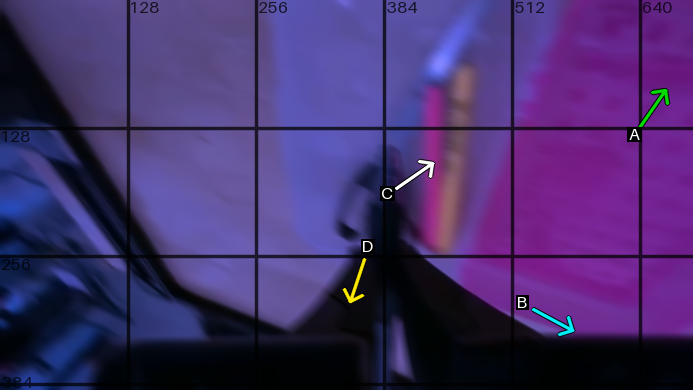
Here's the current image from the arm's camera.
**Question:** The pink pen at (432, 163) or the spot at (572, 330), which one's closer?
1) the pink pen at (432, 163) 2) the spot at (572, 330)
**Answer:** 1)

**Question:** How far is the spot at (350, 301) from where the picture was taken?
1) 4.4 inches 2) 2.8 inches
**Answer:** 2)

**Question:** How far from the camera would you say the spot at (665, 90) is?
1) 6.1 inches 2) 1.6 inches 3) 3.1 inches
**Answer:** 1)

